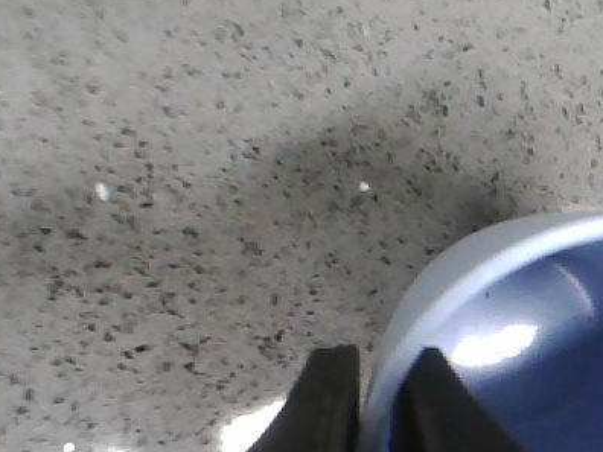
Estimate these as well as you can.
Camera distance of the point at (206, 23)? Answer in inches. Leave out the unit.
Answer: 7.5
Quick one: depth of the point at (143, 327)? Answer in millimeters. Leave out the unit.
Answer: 188
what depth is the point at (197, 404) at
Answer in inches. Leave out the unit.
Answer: 7.5
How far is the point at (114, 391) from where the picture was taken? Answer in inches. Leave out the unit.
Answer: 7.4
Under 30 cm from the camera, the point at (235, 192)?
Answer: Yes.
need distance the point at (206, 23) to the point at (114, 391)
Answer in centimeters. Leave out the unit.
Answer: 9.3
